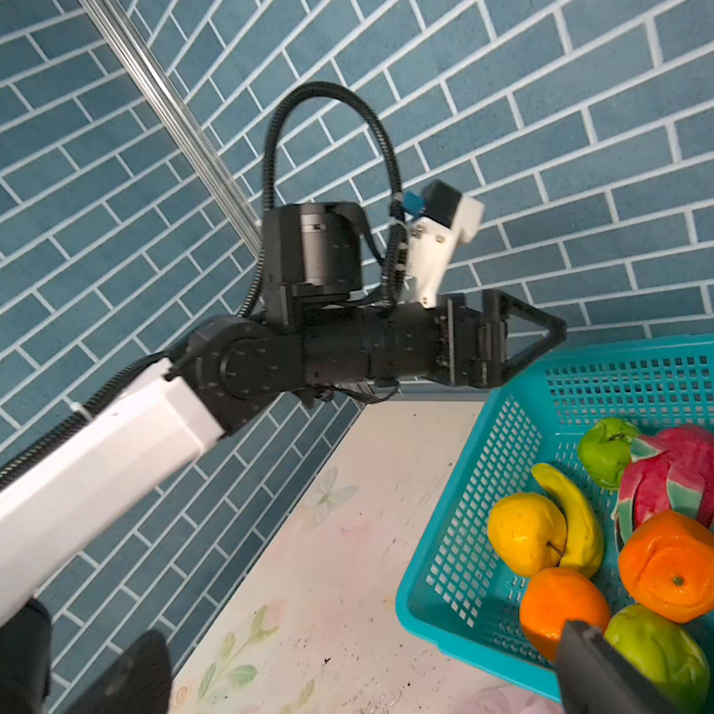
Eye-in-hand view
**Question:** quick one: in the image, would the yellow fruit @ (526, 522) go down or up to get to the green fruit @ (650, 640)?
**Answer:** down

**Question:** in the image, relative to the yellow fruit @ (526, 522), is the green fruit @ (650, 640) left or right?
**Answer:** right

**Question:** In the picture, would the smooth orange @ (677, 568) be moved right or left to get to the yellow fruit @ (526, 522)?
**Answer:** left

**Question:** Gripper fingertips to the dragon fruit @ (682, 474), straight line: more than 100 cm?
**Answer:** no

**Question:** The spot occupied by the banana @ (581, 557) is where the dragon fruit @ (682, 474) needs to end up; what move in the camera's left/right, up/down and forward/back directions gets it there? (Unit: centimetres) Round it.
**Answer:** 6 to the left, then 9 down, then 5 forward

